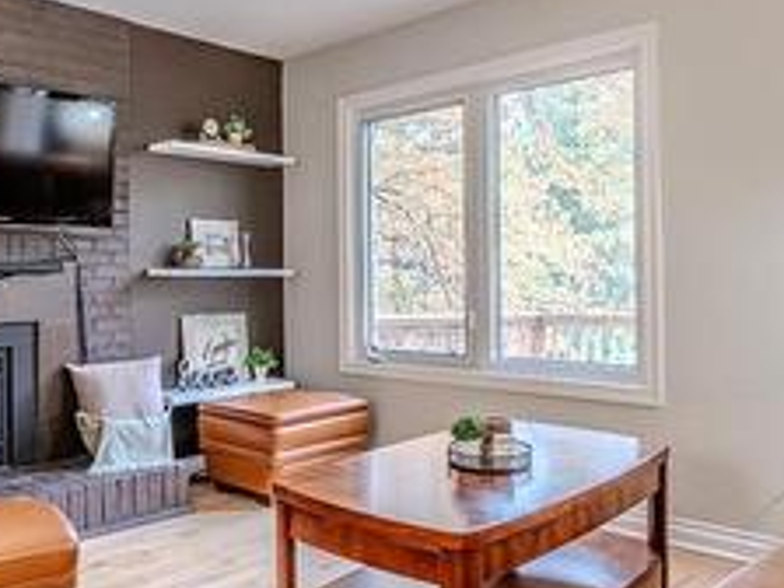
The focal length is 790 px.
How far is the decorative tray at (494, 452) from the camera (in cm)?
235.9
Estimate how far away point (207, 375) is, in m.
4.305
